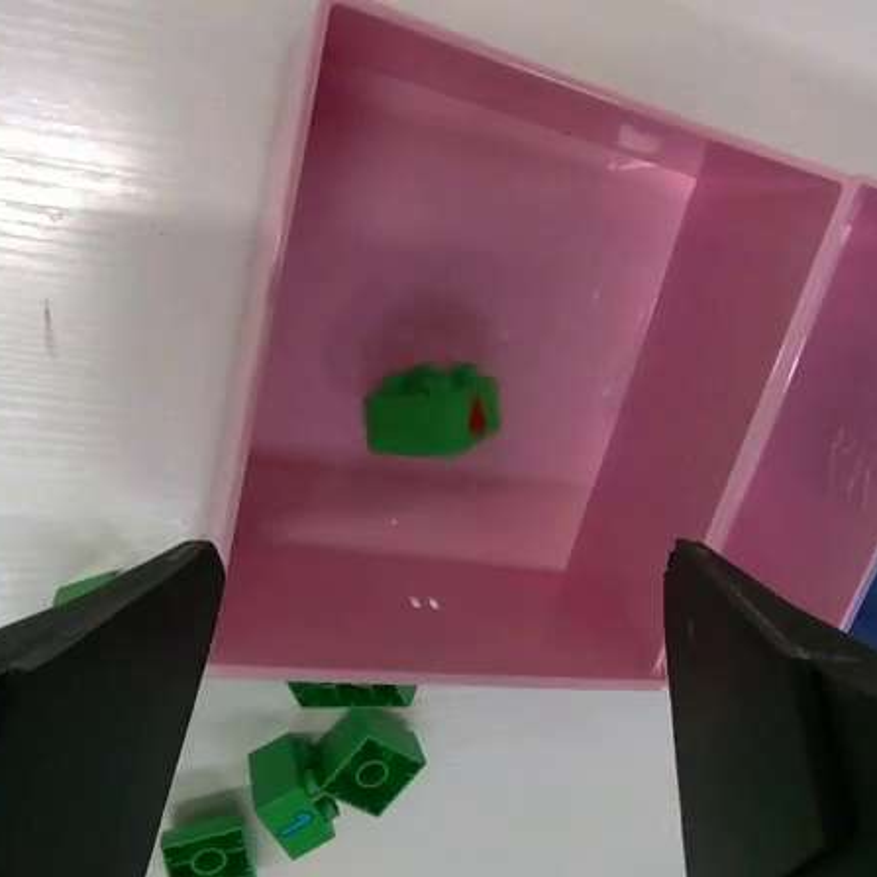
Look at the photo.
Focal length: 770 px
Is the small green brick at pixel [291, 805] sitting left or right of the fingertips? left
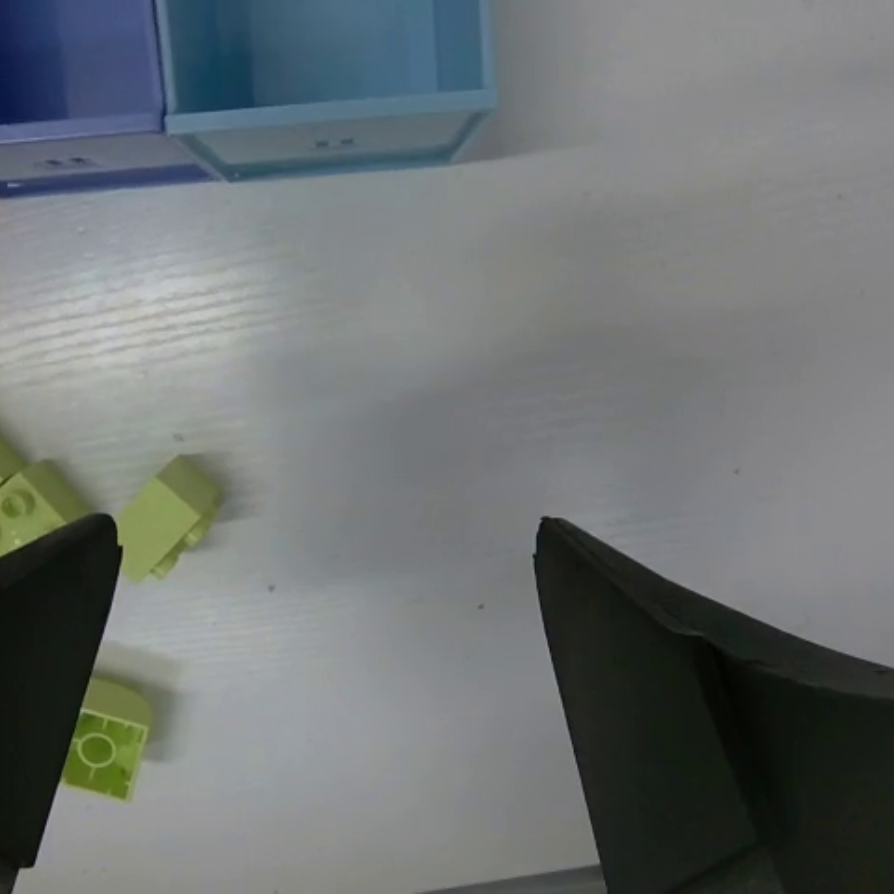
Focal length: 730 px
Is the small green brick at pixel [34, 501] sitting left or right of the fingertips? left
